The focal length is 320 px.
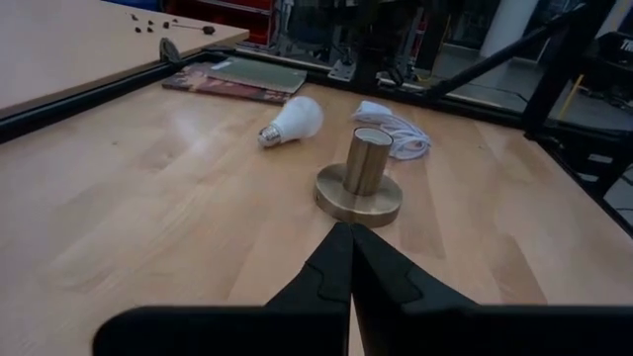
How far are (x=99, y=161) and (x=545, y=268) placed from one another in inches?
19.03

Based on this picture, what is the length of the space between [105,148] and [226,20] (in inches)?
104.30

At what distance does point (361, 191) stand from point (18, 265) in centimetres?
28.9

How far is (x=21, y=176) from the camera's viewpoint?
0.306m

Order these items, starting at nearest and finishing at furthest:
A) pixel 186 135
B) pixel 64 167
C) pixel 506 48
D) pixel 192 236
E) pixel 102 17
pixel 192 236 → pixel 64 167 → pixel 186 135 → pixel 506 48 → pixel 102 17

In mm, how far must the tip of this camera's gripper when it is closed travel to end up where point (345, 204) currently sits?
220

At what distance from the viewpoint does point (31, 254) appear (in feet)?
0.779

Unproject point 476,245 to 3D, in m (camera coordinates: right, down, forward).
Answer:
(0.165, 0.069, 0.334)

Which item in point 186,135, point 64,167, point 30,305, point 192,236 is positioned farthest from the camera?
point 186,135

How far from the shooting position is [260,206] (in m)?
0.330

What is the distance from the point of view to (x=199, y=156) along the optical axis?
1.267 feet

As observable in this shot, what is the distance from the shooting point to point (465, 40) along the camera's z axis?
4.018 metres

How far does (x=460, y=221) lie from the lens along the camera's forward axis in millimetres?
367

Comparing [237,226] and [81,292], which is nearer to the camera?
[81,292]

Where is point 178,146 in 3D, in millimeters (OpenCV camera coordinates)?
(-175, -42, 398)

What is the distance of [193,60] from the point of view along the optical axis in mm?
657

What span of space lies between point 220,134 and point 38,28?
1.994 ft

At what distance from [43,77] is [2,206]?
0.324 m

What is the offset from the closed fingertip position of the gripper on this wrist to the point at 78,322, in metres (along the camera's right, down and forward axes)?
(-0.164, 0.072, 0.093)

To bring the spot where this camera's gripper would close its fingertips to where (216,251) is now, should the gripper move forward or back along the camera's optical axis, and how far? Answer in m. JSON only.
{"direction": "forward", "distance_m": 0.160}

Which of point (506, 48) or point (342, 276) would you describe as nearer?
point (342, 276)

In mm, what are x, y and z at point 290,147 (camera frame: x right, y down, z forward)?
(-40, -45, 444)

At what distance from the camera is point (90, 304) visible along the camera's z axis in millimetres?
214

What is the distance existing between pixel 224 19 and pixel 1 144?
2655 mm

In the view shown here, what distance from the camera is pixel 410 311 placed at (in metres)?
0.054

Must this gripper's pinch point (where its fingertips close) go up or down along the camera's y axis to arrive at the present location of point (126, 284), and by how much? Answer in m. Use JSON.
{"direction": "down", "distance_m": 0.056}

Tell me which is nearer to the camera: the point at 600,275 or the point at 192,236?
the point at 192,236
